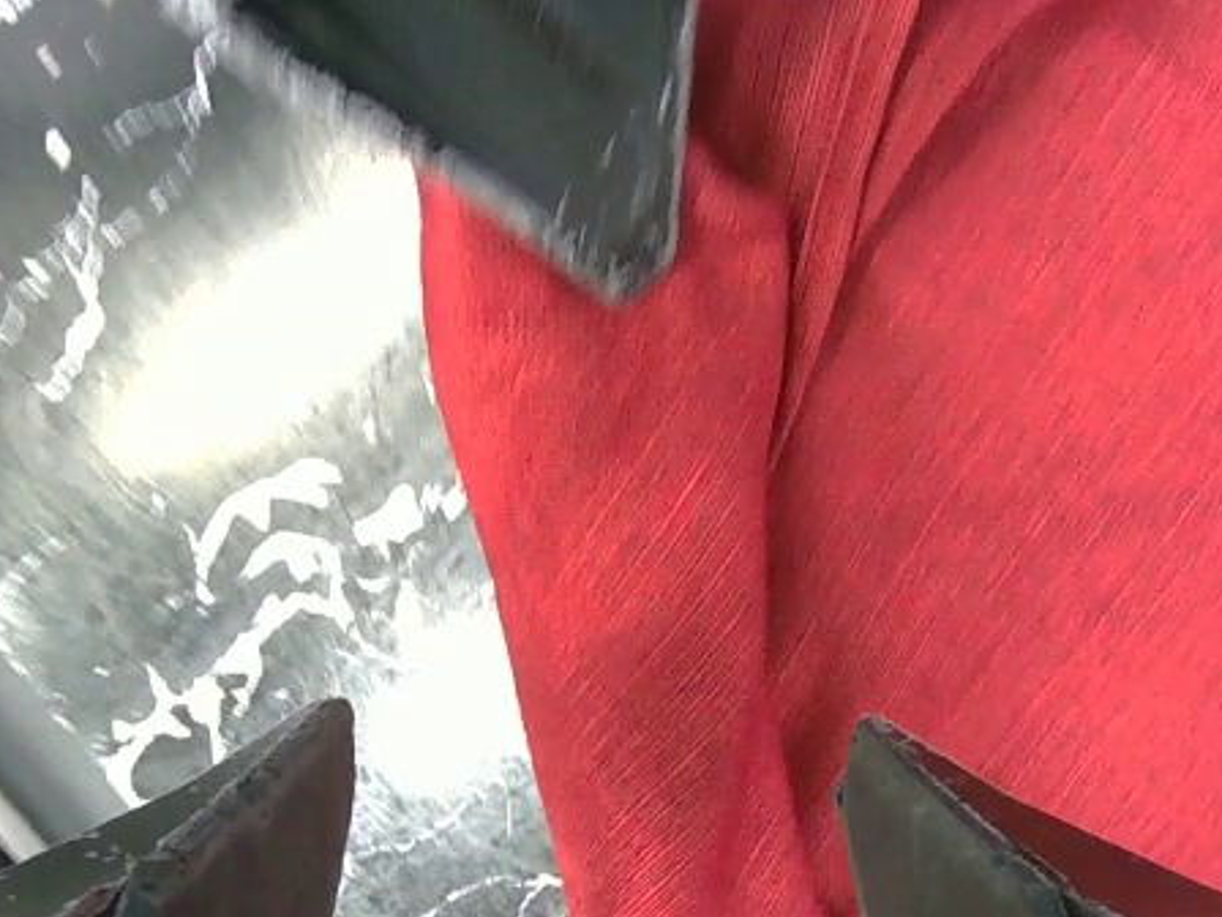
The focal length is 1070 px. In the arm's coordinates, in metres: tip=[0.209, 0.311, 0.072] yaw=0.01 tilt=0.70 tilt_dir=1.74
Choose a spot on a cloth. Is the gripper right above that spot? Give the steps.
Cloth: pixel (1024, 478)
Where the gripper would land: (606, 696)
Gap right in the image ~ 0.070 m
Gap up in the image ~ 0.032 m
Image right, in the arm's axes = (cos(yaw), sin(yaw)) = (cos(0.01), sin(0.01)) = (1.000, 0.010)
Image up, in the arm's axes = (-sin(yaw), cos(yaw)) = (-0.010, 1.000)
Move = gap right * image right + gap up * image up = 0.070 * (1.000, 0.010) + 0.032 * (-0.010, 1.000) = (0.070, 0.033) m
Goal = tip + move = (0.209, 0.311) + (0.070, 0.033) = (0.279, 0.344) m
Length of the move = sqrt(0.070**2 + 0.033**2) = 0.077 m
Lined up (within 0.02 m)? 0.077 >= 0.02, so no
